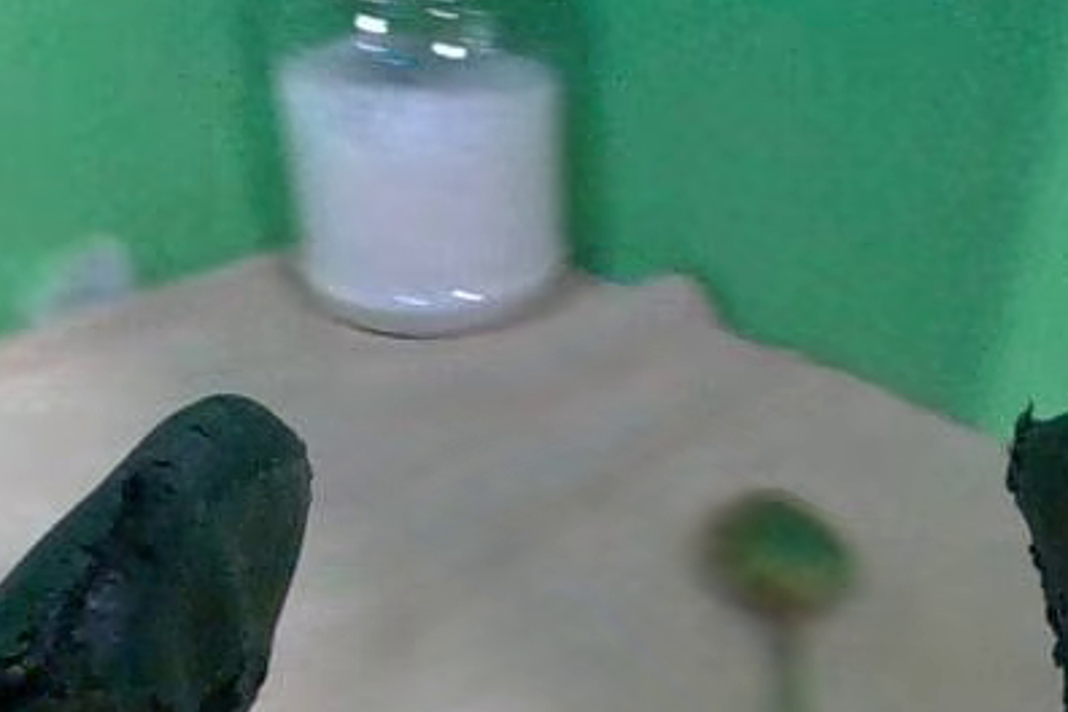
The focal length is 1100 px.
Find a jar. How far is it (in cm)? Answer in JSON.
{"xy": [422, 128], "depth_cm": 38.3}
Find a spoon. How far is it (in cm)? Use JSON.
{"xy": [778, 559], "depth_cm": 30.4}
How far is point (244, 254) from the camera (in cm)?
46.2
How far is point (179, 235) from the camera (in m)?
0.444
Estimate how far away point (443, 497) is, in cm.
33.1
